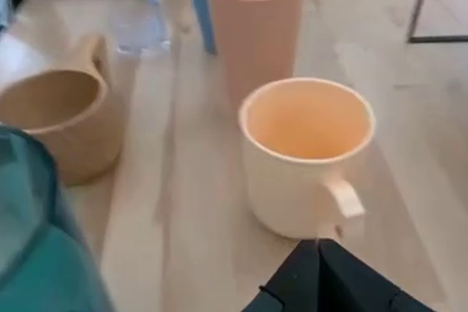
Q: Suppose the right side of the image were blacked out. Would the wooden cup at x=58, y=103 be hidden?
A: no
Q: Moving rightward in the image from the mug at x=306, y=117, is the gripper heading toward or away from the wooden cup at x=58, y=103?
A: away from
